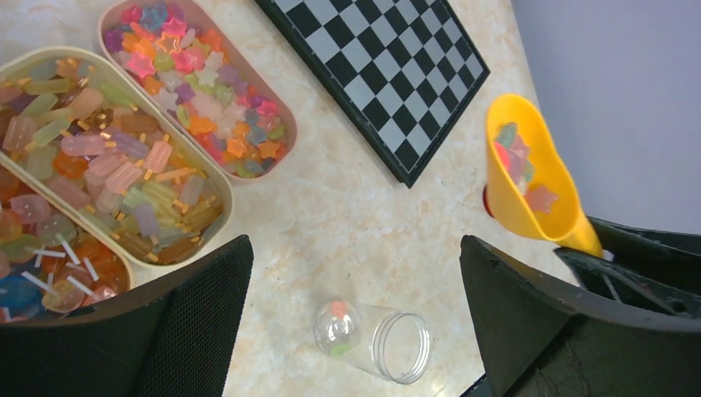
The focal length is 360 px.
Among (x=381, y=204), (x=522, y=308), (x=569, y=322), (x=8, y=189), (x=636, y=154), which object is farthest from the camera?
(x=636, y=154)

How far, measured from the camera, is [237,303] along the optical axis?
0.13 metres

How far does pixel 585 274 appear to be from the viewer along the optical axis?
0.921 ft

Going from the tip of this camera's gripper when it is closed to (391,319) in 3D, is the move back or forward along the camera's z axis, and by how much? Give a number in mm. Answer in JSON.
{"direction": "forward", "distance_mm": 172}

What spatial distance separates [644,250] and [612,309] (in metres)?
0.26

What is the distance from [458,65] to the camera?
0.59 meters

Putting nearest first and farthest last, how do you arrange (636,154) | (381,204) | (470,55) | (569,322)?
(569,322) < (381,204) < (470,55) < (636,154)

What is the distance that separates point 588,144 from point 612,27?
0.757 ft

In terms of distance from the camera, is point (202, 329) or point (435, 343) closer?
point (202, 329)

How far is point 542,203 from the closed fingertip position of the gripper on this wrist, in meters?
0.16

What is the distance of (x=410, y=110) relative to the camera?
509 millimetres

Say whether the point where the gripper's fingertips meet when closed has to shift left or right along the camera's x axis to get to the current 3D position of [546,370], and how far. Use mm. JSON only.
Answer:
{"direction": "right", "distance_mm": 44}

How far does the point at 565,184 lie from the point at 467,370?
39.7cm

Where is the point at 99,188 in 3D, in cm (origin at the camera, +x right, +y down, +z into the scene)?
(-20.5, -0.8, 28.3)

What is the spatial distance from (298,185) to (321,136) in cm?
7.2

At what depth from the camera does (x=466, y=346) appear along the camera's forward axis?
1.765ft

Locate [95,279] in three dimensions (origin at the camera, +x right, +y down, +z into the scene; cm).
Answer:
(-19.7, 6.1, 26.6)

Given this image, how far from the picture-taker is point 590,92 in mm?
745

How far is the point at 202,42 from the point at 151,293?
32.4 cm

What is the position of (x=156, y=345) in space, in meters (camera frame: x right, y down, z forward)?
(-0.044, 0.032, 0.078)

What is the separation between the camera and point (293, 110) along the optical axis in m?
0.42

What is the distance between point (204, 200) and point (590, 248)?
327mm

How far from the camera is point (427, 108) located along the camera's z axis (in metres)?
0.53

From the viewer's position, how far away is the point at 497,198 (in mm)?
210

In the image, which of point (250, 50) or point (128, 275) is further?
point (250, 50)

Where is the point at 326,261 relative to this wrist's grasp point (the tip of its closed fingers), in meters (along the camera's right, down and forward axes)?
(-0.036, 0.055, 0.272)

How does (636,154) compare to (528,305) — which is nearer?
(528,305)
